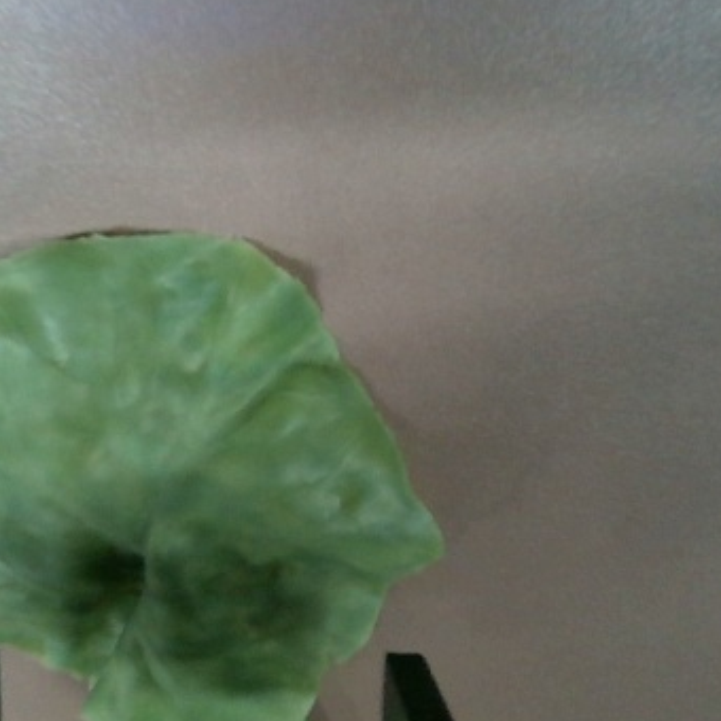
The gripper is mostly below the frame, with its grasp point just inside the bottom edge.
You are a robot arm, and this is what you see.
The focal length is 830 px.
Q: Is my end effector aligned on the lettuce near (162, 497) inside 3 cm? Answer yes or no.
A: no
